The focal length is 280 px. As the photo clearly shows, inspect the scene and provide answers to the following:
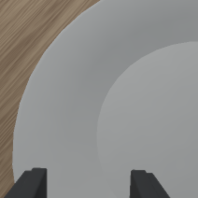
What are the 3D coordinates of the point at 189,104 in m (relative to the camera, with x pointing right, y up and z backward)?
(0.061, -0.004, -0.189)

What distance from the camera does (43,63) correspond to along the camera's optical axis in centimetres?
20.0

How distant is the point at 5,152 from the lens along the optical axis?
20.0 cm

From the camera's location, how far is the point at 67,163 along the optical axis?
0.18 metres

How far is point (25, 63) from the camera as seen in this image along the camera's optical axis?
0.23 metres

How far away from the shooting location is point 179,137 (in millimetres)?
180

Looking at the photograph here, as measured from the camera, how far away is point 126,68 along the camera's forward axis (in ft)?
0.68

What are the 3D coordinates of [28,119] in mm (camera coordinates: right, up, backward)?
(-48, -14, -185)

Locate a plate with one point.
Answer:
[186, 117]

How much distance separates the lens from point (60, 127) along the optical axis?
18.8 cm

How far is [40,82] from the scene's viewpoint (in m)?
0.20
